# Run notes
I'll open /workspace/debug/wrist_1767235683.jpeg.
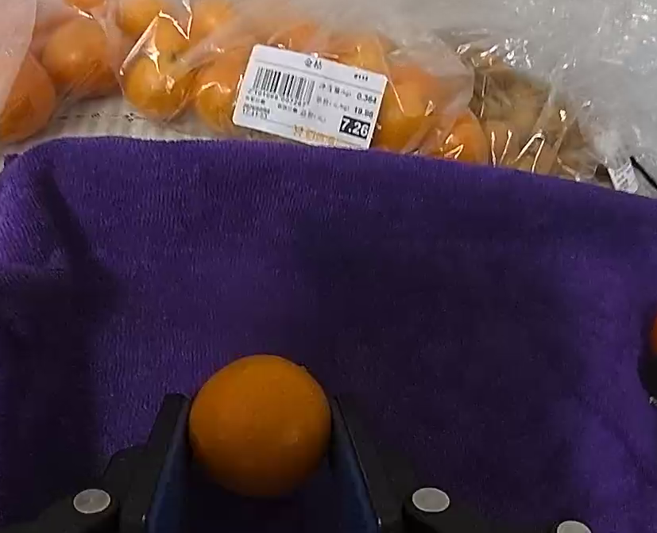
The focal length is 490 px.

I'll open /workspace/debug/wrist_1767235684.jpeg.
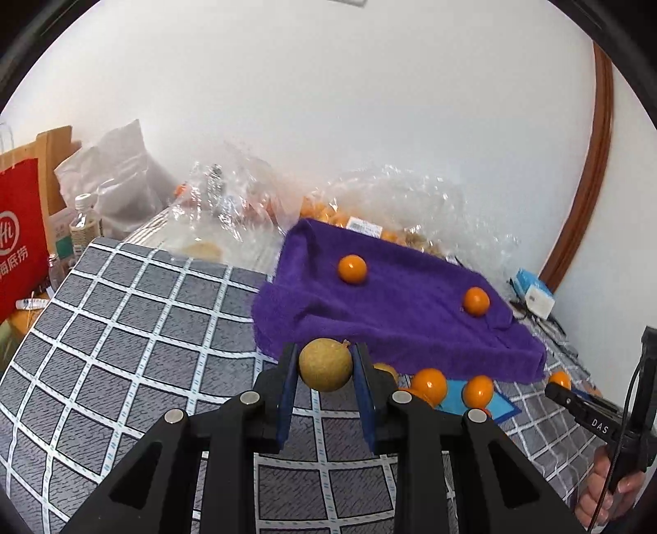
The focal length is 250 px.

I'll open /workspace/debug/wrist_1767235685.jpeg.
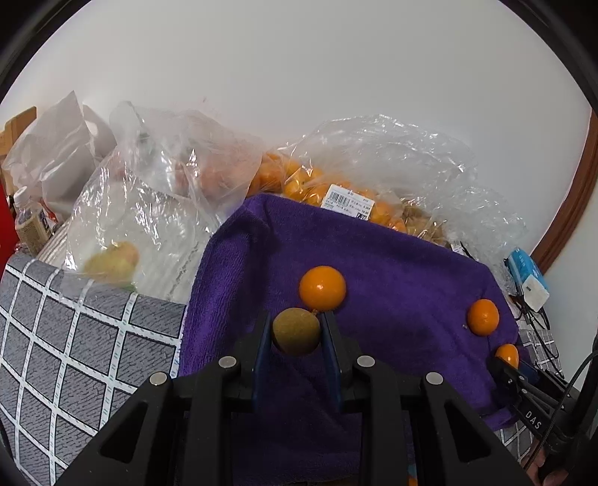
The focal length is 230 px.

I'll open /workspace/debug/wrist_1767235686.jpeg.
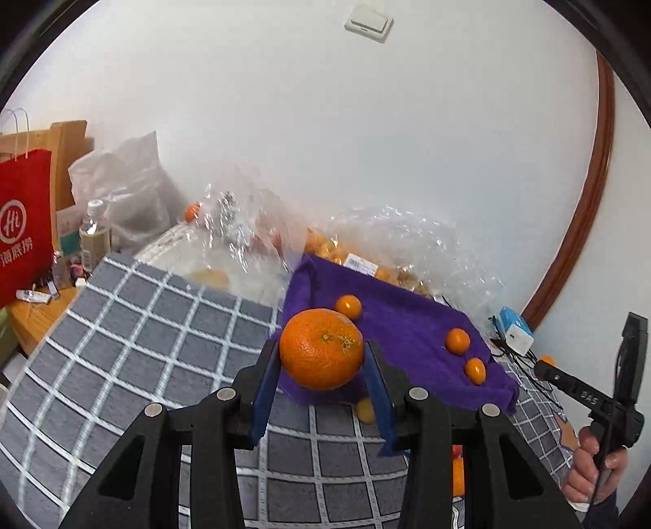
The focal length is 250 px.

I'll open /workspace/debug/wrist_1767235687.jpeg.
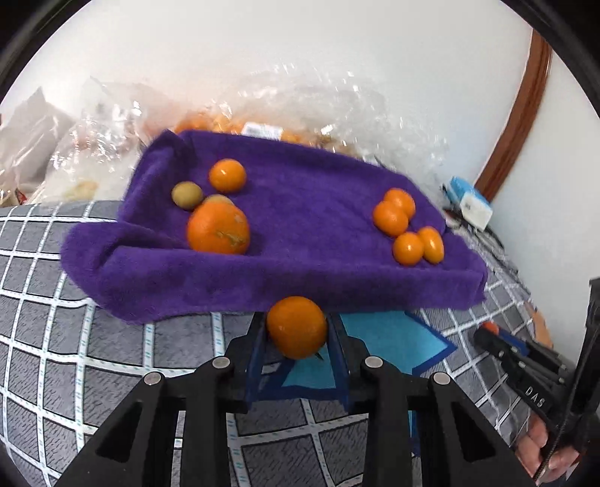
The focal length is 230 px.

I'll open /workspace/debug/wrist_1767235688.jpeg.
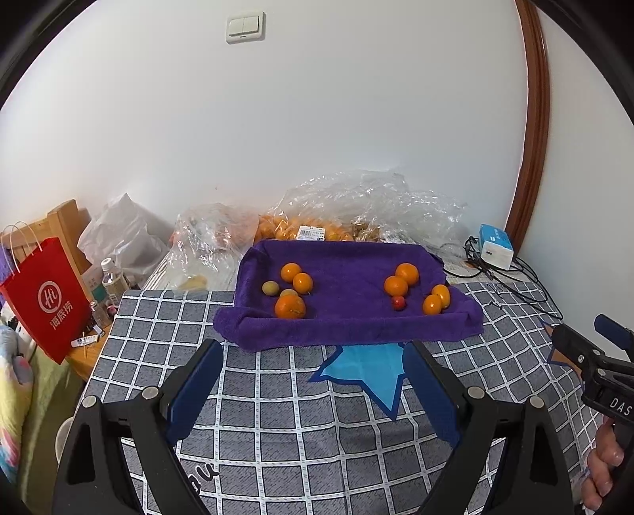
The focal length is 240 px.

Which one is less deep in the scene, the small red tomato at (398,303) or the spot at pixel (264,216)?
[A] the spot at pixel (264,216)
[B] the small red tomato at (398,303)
B
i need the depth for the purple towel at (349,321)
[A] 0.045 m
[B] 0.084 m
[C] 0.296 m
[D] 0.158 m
C
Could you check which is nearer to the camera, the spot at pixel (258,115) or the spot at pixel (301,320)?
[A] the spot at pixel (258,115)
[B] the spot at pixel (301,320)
B
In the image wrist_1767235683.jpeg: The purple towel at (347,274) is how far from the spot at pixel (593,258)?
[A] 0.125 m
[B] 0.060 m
A
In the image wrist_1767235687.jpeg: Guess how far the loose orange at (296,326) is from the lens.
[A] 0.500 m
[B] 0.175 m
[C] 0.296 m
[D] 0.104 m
D
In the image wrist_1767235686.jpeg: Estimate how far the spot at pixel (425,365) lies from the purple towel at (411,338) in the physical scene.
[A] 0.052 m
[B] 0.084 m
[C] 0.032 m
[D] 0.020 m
A
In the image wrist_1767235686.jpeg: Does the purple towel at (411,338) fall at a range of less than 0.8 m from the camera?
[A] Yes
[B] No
A
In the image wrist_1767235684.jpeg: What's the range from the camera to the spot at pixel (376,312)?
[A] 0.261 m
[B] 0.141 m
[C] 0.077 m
A
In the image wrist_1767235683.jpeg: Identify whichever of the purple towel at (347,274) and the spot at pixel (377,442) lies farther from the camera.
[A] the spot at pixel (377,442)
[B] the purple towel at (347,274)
B
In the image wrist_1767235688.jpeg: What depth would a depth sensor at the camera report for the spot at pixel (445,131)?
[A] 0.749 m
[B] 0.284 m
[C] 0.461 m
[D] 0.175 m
C
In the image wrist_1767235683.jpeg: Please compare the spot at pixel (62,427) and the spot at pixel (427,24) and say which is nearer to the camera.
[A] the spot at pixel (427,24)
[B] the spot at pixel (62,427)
B
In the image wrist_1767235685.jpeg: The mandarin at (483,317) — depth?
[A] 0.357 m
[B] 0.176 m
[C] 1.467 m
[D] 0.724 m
B
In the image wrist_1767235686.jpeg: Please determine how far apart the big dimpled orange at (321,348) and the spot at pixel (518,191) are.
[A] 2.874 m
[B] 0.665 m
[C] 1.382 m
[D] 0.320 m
B
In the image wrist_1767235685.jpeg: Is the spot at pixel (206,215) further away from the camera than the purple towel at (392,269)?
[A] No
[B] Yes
A
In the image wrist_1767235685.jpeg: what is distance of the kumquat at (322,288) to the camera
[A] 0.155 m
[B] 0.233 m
A
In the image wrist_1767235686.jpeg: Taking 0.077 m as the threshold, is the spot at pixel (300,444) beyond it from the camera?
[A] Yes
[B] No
A
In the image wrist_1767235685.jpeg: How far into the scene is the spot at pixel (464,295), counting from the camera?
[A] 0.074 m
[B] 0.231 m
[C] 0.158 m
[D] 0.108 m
B
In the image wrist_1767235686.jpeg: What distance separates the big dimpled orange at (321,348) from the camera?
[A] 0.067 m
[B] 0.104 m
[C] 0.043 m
B
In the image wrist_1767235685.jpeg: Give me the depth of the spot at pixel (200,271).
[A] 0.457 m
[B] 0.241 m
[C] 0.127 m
C
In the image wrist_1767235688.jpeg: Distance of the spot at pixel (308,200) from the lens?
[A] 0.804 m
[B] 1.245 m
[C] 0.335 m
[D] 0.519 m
D
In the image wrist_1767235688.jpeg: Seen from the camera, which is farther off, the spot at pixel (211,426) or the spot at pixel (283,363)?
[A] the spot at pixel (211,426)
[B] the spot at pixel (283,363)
B
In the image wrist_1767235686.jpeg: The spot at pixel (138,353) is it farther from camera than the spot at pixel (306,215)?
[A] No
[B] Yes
A
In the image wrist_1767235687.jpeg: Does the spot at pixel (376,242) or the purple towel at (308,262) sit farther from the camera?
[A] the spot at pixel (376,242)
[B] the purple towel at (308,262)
A
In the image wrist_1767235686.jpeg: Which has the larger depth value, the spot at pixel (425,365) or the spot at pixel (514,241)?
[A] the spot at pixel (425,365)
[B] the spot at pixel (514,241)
B
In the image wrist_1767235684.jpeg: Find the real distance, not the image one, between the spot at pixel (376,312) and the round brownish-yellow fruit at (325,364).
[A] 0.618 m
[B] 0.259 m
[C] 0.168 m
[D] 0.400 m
C
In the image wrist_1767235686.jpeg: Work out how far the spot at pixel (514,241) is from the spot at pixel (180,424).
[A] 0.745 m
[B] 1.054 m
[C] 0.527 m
A
